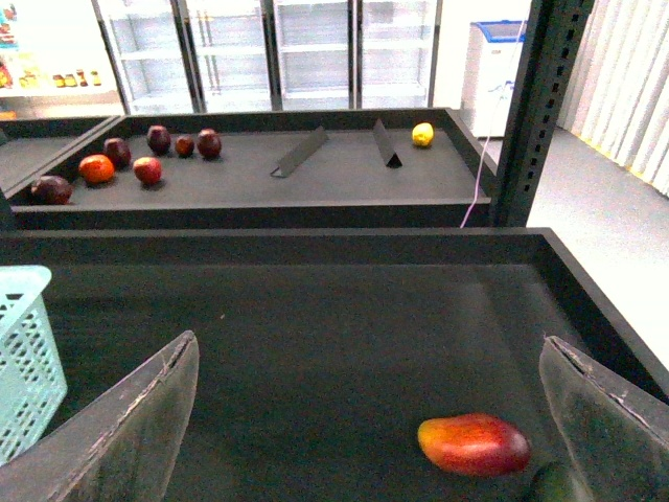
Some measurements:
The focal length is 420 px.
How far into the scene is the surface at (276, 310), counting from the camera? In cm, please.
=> 73 centimetres
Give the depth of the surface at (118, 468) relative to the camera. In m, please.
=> 0.07 metres
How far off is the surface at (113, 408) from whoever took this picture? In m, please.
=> 0.07 metres
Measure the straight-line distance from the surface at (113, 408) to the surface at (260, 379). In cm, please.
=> 55 centimetres
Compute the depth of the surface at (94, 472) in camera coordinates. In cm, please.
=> 6 centimetres
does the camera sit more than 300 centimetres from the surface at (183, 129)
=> no
